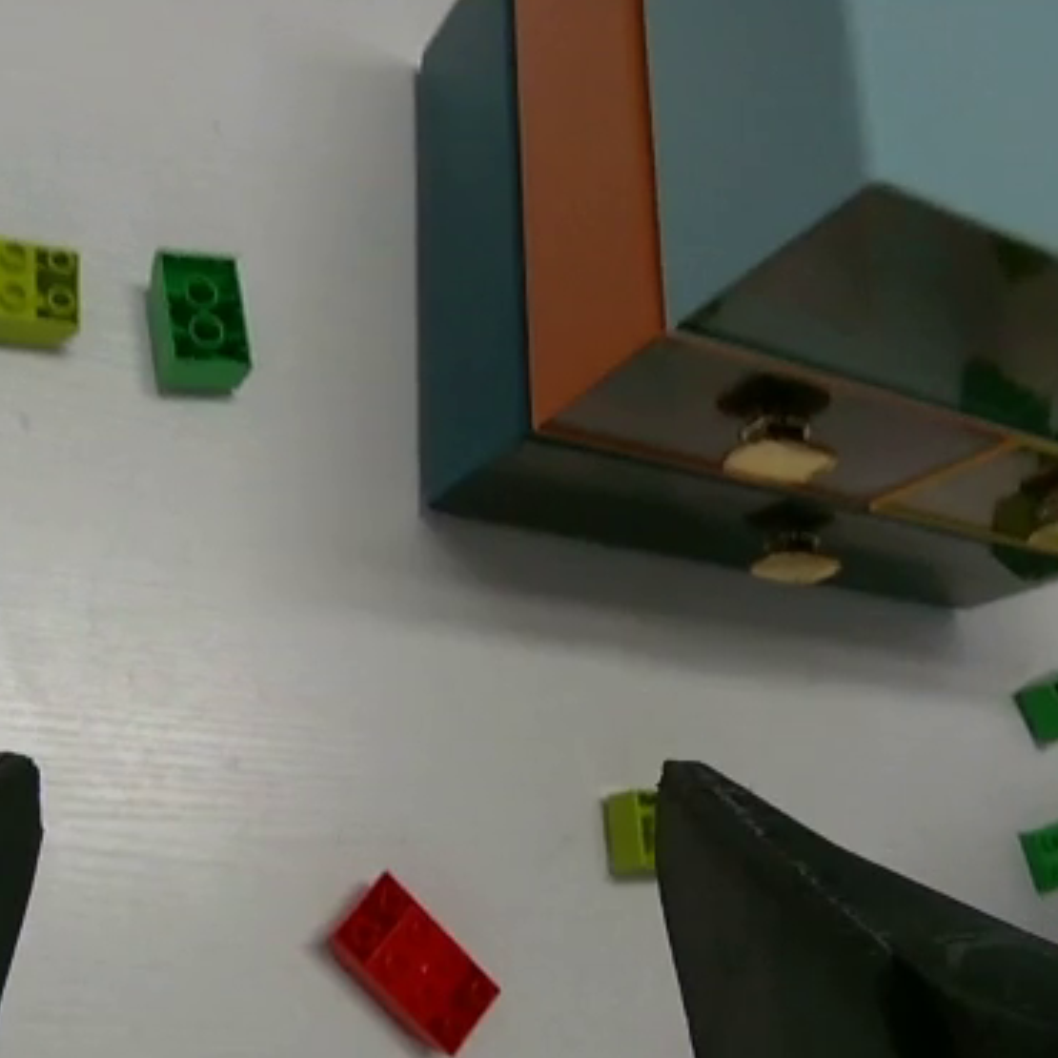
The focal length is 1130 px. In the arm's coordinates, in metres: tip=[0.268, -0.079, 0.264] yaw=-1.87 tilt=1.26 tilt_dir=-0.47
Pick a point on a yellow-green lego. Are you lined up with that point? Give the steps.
Yellow-green lego: at (627, 810)
Spot straight below the gripper: (14, 932)
Offset right in the image ≈ 0.234 m
Offset up in the image ≈ 0.056 m
Image right, in the arm's axes = (cos(yaw), sin(yaw)) = (cos(-1.87), sin(-1.87)) = (-0.295, -0.956)
Image up, in the arm's axes = (-sin(yaw), cos(yaw)) = (0.956, -0.295)
Move = offset right × image right + offset up × image up = 0.234 × (-0.295, -0.956) + 0.056 × (0.956, -0.295) = (-0.015, -0.240) m
New position = tip + move = (0.268, -0.079) + (-0.015, -0.240) = (0.253, -0.319) m
Distance to move = √((-0.015)² + (-0.240)²) = 0.240 m
Lined up (within 0.02 m)? 0.240 ≥ 0.02, so no
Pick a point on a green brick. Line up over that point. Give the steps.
Green brick: at (7, 290)
Spot straight below the gripper: (14, 932)
Offset right in the image ≈ -0.031 m
Offset up in the image ≈ 0.216 m
Image right, in the arm's axes = (cos(yaw), sin(yaw)) = (cos(-1.87), sin(-1.87)) = (-0.295, -0.956)
Image up, in the arm's axes = (-sin(yaw), cos(yaw)) = (0.956, -0.295)
Move = offset right × image right + offset up × image up = -0.031 × (-0.295, -0.956) + 0.216 × (0.956, -0.295) = (0.216, -0.034) m
New position = tip + move = (0.268, -0.079) + (0.216, -0.034) = (0.484, -0.113) m
Distance to move = √(0.216² + (-0.034)²) = 0.219 m
Lined up to begin with (within 0.02 m)? 0.219 ≥ 0.02, so no
